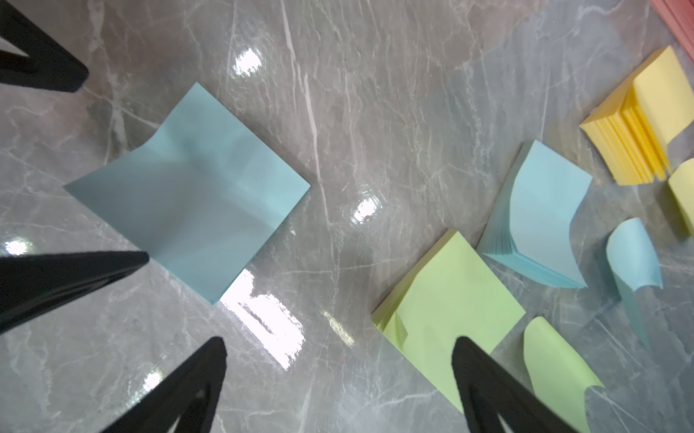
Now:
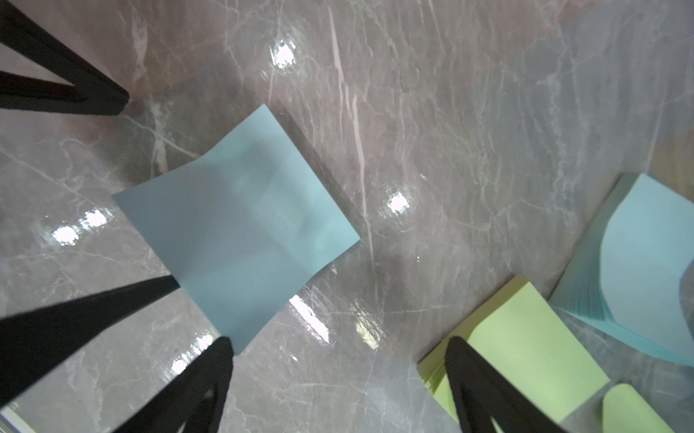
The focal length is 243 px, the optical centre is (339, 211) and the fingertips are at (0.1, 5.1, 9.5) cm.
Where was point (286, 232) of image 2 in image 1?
[244, 198]
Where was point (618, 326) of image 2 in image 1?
[522, 258]
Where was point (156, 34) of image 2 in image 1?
[113, 8]
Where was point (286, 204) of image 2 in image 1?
[242, 172]
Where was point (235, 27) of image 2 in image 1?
[193, 7]
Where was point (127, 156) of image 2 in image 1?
[81, 125]
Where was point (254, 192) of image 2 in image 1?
[209, 162]
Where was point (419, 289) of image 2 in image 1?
[369, 246]
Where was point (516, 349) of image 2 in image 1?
[452, 292]
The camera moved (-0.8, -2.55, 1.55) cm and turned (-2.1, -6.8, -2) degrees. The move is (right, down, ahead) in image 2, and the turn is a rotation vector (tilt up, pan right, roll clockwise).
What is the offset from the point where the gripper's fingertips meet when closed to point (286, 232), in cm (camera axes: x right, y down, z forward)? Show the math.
In image 1: (244, 198)
Lens distortion: small
Without the rotation = (244, 198) rotated by (2.1, 6.8, 2) degrees = (276, 187)
Shift in y = 187 - 232 = -45 px
Pixels from centre = 187 - 211 = -24 px
Depth = (focal length × move down - pixels from centre × move ahead) / shift = (243 × (-2.55) - (-24) × 1.55) / (-45) = (-619.65 - (-37.2)) / (-45) = -582.45 / (-45) = 12.9 cm
Right of the camera = (x - centre x) × depth / focal length = (286 - 339) × 12.9 / 243 = -2.8 cm
Down from the camera = (y - centre y) × depth / focal length = (232 - 211) × 12.9 / 243 = 1.1 cm
Offset = (right, down, depth) - fingertips = (-2.8, 1.1, 12.9) - (0.1, 5.1, 9.5) = (-2.9, -4.0, 3.4) cm
Would the fingertips close on that exact spot? no
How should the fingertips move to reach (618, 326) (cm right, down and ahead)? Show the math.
In image 1: (522, 258)
Lens distortion: small
Without the rotation = (522, 258) rotated by (2.1, 6.8, 2) degrees = (568, 261)
Shift in y = 261 - 326 = -65 px
Pixels from centre = 261 - 211 = 50 px
Depth = (focal length × move down - pixels from centre × move ahead) / shift = (243 × (-2.55) - 50 × 1.55) / (-65) = (-619.65 - 77.5) / (-65) = -697.15 / (-65) = 10.7 cm
Right of the camera ≈ 12.3 cm
Down from the camera ≈ 4.7 cm
Offset = (right, down, depth) - fingertips = (12.3, 4.7, 10.7) - (0.1, 5.1, 9.5) = (12.2, -0.4, 1.2) cm
Would the fingertips close on that exact spot? no
